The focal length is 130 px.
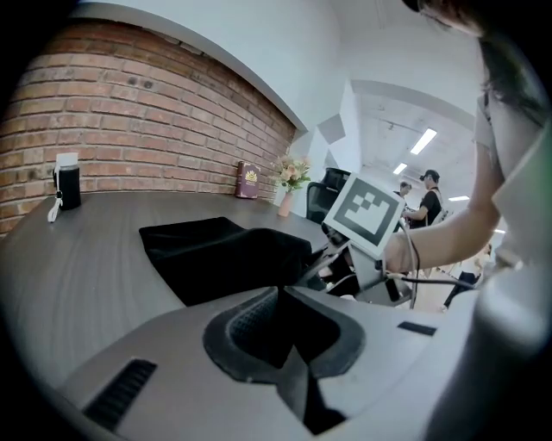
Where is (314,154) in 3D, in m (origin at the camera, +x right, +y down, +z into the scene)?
(0.331, -0.607, 1.083)

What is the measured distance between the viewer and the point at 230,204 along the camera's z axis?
23.79 inches

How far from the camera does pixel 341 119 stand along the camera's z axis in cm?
88.3

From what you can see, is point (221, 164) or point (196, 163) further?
point (221, 164)

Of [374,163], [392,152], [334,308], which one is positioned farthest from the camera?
[374,163]

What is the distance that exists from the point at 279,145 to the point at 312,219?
28.00 inches

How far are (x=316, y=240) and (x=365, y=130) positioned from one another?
12.512ft

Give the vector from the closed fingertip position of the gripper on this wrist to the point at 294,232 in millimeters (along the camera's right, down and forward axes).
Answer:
(58, -10, 401)

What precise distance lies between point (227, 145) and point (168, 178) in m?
0.36

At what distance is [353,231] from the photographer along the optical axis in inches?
4.47

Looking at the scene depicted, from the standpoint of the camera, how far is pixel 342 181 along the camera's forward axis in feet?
2.89

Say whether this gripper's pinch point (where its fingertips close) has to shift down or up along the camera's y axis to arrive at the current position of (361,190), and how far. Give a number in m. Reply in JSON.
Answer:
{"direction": "up", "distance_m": 0.084}

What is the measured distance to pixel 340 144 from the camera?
156.6 centimetres

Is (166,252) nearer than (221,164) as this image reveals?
Yes

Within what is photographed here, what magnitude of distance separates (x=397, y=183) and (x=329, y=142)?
13.583ft

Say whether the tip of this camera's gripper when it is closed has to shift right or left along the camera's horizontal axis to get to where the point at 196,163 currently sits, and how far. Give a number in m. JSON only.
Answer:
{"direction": "left", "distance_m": 0.417}

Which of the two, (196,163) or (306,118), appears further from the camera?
(306,118)

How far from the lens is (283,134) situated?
37.33 inches

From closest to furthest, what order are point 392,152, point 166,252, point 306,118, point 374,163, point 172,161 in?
point 166,252
point 172,161
point 306,118
point 392,152
point 374,163

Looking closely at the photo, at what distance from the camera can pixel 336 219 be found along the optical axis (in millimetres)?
121

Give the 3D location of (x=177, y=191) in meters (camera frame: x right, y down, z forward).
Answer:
(-0.493, -0.146, 0.537)

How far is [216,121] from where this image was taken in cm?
53.5

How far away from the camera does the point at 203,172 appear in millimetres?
608

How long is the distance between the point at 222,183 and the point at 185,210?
0.39 metres

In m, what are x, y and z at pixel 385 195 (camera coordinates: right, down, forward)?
(0.106, -0.025, 0.106)

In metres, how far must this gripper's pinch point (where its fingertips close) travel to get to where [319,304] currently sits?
0.04

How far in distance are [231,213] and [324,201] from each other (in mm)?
784
